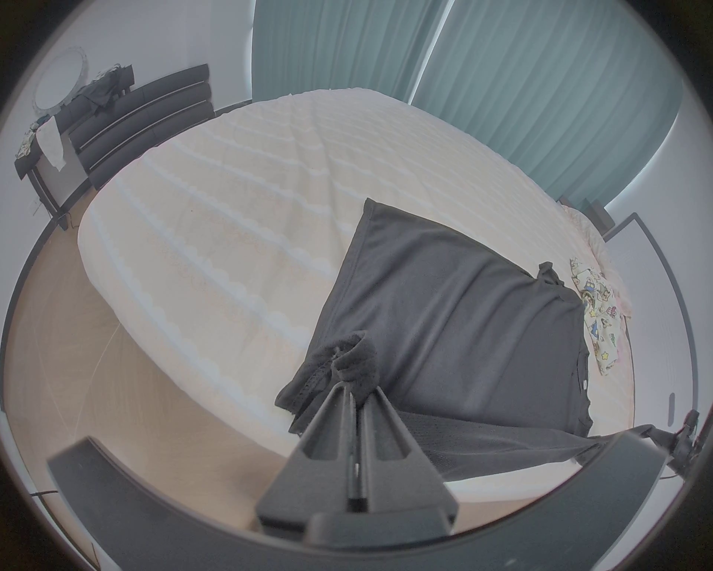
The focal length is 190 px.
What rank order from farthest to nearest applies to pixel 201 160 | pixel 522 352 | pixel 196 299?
pixel 201 160
pixel 522 352
pixel 196 299

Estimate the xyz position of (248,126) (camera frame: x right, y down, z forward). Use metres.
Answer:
(-0.260, -0.388, 0.348)

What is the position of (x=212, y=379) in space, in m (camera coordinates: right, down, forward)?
(-0.131, 0.086, 0.143)

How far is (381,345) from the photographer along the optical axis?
18.6 cm

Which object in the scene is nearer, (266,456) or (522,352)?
(266,456)

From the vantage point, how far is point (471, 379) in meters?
0.190

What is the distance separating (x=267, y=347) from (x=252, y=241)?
0.129 m

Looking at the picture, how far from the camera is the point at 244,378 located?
0.150m

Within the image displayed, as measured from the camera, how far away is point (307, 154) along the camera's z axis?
0.323 m

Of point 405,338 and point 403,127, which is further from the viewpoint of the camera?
point 403,127

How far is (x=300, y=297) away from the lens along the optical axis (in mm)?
197

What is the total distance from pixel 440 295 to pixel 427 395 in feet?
0.390

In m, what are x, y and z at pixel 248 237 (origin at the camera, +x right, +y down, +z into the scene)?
(-0.130, -0.059, 0.215)

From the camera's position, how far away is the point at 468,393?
0.592ft

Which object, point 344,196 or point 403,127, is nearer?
point 344,196

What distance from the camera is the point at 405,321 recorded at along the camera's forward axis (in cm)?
20.4

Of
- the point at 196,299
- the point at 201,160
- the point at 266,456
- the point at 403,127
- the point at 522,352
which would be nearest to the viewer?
the point at 266,456

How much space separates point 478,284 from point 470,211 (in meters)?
0.203

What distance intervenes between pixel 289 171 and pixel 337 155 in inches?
4.62

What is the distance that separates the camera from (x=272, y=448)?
0.436ft

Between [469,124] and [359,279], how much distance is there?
1.593 meters

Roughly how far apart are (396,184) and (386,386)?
1.109 ft

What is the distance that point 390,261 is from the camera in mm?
237
